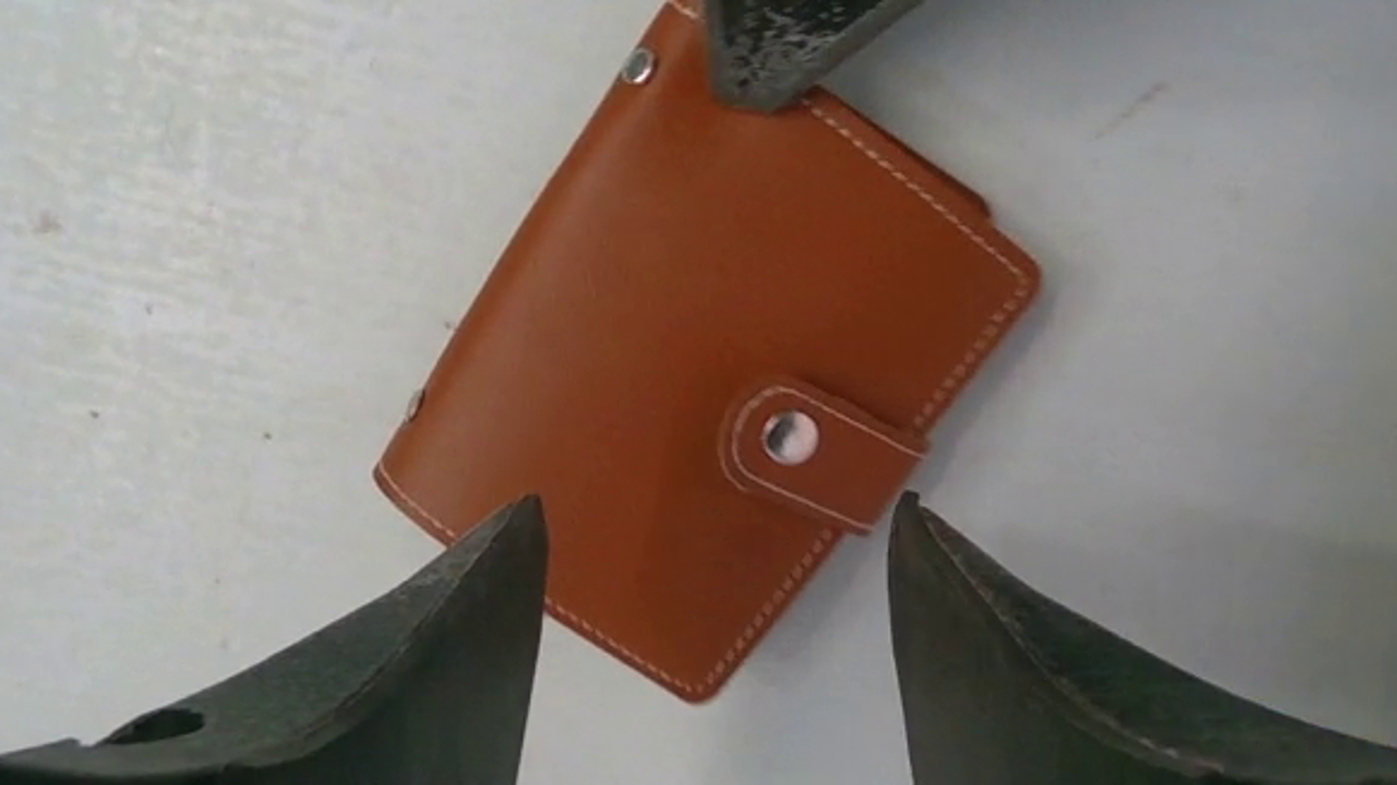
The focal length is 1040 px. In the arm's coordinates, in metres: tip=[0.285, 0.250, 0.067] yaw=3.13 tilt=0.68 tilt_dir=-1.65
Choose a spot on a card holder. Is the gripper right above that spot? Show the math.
Card holder: at (754, 294)
Where the gripper would land: (703, 455)
Offset right in the image: about 0.009 m
Offset up in the image: about 0.029 m
Image right, in the arm's axes = (cos(yaw), sin(yaw)) = (cos(3.13), sin(3.13)) = (-1.000, 0.012)
Image up, in the arm's axes = (-sin(yaw), cos(yaw)) = (-0.012, -1.000)
Move = offset right * image right + offset up * image up = 0.009 * (-1.000, 0.012) + 0.029 * (-0.012, -1.000) = (-0.009, -0.029) m
New position = tip + move = (0.285, 0.250) + (-0.009, -0.029) = (0.276, 0.221) m
Length of the move = sqrt((-0.009)^2 + (-0.029)^2) = 0.030 m
Lined up (within 0.02 m)? 0.030 >= 0.02, so no
